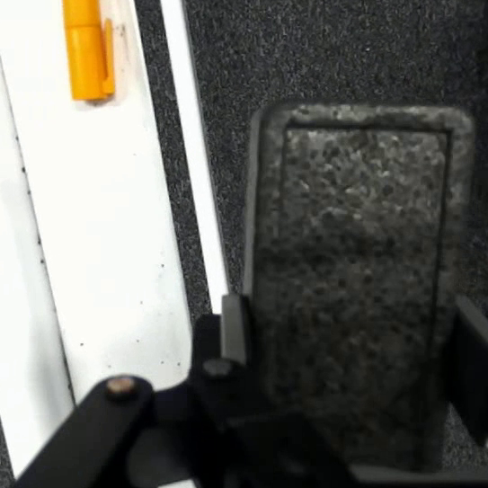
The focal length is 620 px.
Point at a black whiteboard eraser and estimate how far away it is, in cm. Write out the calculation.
Position in the image: (360, 248)
Endpoints: (243, 272), (456, 291)
Size in pixels = √((456 - 243)² + (291 - 272)²) = 214 px
True size ≈ 5.3 cm
Distance from the camera = focal length × true size / size in pixels = 620 × 5.3 / 214 = 15.4 cm
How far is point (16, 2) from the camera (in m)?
0.272
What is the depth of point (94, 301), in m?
0.295
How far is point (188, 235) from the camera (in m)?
1.082
